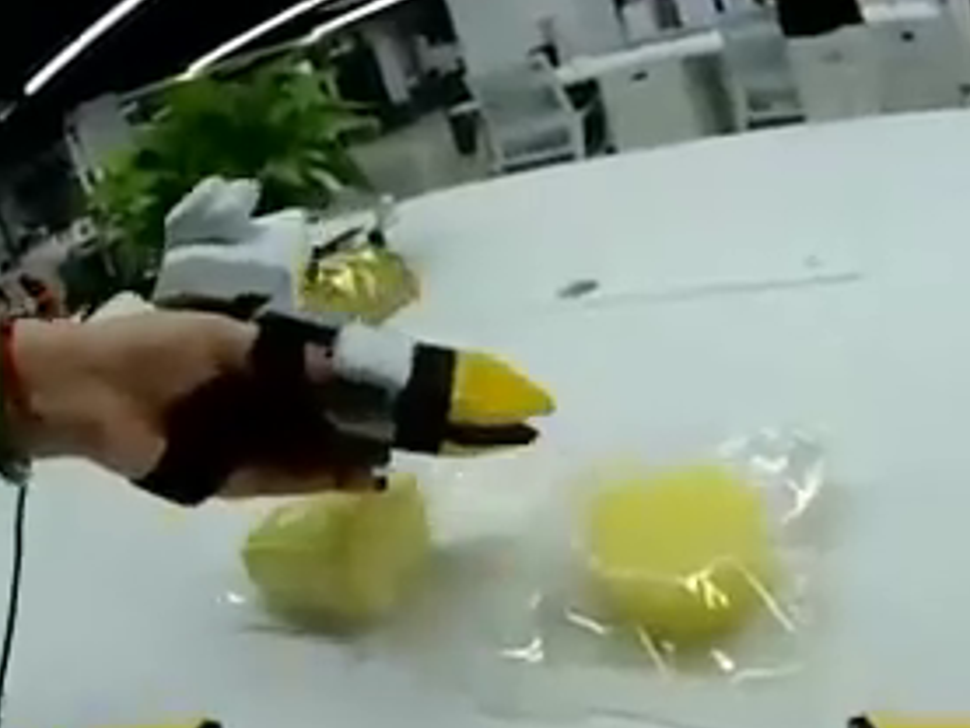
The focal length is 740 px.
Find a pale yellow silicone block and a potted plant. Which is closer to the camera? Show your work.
Pale yellow silicone block: pixel (681, 554), depth ≈ 28.0 cm
Potted plant: pixel (267, 120), depth ≈ 79.6 cm
Compare the depths: 28.0 < 79.6
Closer: pale yellow silicone block
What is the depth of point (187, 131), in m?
0.753
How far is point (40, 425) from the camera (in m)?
0.253
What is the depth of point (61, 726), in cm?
33.5
